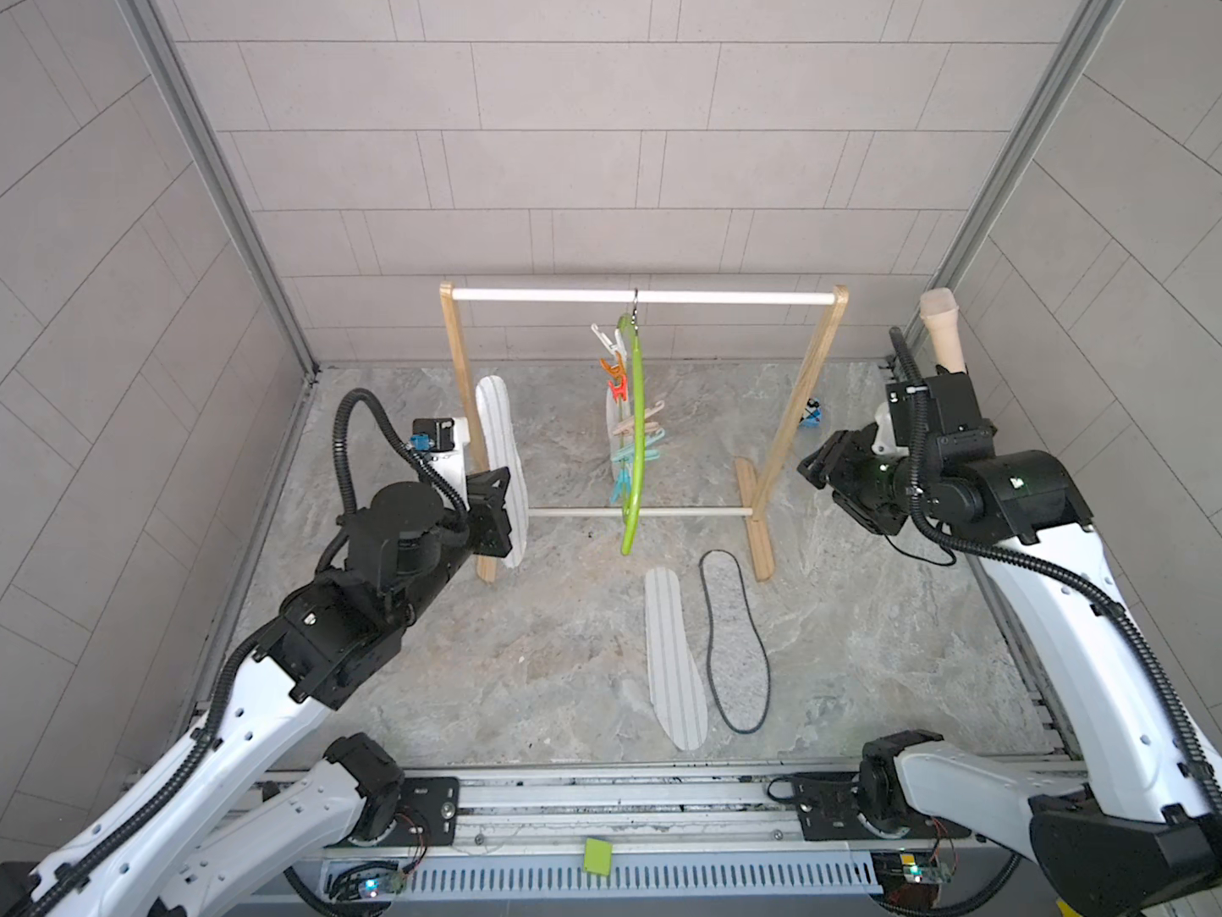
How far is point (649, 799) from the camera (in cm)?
75.3
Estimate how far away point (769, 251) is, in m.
1.078
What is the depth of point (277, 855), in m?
0.543
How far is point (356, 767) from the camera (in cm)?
64.1
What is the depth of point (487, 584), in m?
0.927
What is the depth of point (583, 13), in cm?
80.4
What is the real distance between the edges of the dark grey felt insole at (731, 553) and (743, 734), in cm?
24.9
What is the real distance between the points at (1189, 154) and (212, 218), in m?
1.268
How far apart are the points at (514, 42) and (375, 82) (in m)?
0.203
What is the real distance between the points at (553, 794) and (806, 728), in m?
0.333
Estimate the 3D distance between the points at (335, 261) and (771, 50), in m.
0.753
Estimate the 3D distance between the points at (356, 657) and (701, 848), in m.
0.509
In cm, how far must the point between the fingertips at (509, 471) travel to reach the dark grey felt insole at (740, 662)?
44.0
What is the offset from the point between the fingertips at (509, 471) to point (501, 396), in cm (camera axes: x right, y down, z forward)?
-0.6, -8.1, -2.1
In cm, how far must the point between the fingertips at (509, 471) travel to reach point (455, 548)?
13.8
